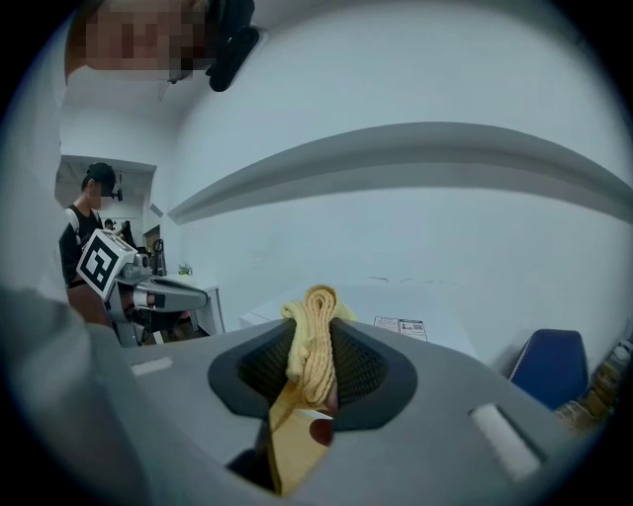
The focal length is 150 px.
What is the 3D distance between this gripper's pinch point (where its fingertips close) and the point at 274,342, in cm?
3.4

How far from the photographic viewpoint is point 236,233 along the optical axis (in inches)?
36.73

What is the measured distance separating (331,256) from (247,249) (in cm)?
55.5

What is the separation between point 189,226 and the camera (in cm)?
137.6

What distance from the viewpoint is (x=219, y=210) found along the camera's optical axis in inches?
40.91

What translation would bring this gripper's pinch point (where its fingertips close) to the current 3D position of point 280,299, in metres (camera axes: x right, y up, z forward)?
(-0.089, -0.088, 0.286)

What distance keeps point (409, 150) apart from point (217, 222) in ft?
4.295

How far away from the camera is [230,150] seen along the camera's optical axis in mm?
680

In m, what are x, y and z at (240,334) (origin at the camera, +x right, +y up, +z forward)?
(-0.044, -0.050, 0.075)

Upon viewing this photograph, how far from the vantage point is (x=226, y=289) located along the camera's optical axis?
1.049m

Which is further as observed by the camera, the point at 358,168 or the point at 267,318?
the point at 358,168

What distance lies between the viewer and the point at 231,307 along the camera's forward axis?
3.391ft

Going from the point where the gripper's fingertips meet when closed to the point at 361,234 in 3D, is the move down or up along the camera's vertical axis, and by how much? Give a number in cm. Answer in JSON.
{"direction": "up", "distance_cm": 10.9}

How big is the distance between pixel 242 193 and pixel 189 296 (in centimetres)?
88.7

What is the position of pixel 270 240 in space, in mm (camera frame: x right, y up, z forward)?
(-245, 45, 792)

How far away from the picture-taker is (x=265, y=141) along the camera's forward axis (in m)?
0.556

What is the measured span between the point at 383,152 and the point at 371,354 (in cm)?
66.6

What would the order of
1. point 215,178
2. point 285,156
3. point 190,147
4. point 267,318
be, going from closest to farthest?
1. point 267,318
2. point 285,156
3. point 215,178
4. point 190,147

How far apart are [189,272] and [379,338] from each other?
1967 mm

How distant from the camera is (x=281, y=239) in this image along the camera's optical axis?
75.7 centimetres

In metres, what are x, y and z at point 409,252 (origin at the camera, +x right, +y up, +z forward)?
(0.345, -0.013, 0.493)

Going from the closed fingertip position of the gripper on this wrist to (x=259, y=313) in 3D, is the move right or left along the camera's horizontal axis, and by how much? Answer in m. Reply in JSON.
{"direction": "left", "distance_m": 0.118}

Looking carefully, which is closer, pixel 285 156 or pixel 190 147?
pixel 285 156

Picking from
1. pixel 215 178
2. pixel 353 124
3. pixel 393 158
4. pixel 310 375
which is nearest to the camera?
pixel 310 375

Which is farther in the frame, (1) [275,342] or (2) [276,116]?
(2) [276,116]

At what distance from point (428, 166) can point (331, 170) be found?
1.291 ft

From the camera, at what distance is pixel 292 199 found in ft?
2.342
